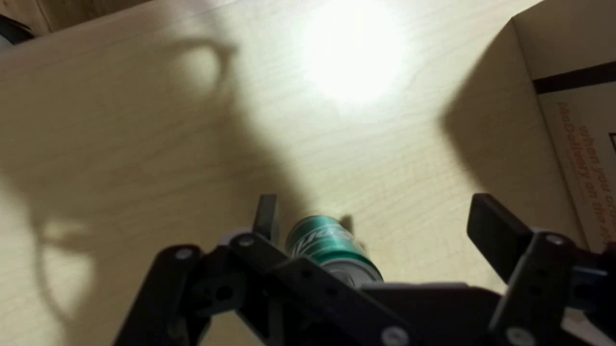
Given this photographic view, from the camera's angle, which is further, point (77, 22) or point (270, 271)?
point (77, 22)

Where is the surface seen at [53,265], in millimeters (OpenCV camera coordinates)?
(-202, 72, 278)

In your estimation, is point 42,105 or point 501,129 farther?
point 501,129

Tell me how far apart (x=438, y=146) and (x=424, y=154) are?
0.014m

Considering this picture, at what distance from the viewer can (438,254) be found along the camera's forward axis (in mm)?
309

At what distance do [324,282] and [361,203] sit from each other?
0.212m

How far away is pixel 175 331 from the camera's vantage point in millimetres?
79

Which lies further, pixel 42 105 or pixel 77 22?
pixel 77 22

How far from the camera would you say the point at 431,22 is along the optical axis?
28.6 cm

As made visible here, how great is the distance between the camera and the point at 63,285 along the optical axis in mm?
280

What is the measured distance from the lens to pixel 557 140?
301mm

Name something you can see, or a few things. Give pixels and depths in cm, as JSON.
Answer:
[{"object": "can", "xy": [320, 240], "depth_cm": 22.8}]

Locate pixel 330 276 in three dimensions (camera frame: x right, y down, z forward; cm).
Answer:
(0.5, 2.7, 9.1)

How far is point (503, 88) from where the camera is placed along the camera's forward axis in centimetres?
29.8

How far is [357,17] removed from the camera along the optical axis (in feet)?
0.918

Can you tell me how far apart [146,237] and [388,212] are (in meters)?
0.198

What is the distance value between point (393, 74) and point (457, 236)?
0.150m

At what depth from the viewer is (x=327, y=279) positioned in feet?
0.294
